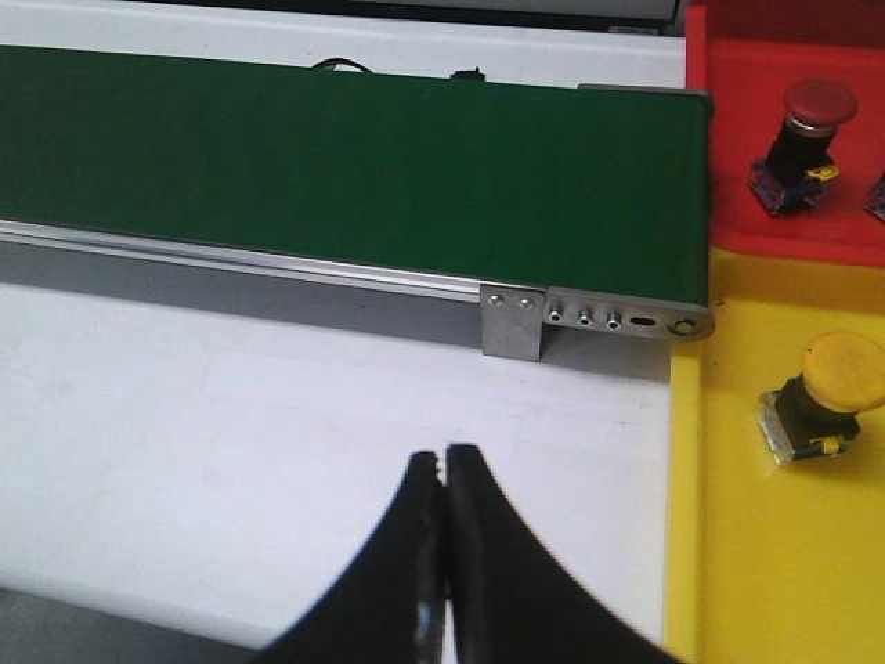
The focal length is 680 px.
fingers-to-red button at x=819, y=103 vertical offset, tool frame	4.8 centimeters up
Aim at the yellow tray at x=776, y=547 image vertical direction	down
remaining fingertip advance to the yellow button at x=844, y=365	17.2 centimeters
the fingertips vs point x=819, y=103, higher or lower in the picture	lower
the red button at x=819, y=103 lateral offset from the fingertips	20.6 centimeters to the right
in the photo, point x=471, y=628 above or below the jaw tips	below
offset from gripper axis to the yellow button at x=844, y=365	17.0 centimeters to the right; 5.2 centimeters down
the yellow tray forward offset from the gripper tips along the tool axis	17.2 centimeters
